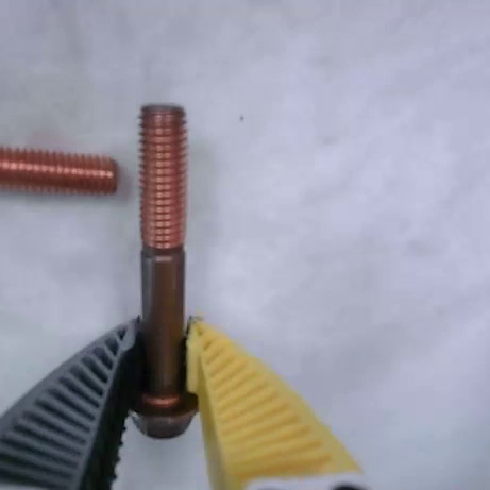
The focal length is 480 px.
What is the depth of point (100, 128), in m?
0.111
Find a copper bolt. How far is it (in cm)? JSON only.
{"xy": [165, 409], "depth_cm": 11.8}
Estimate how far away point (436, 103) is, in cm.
12.0
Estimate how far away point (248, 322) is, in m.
0.138
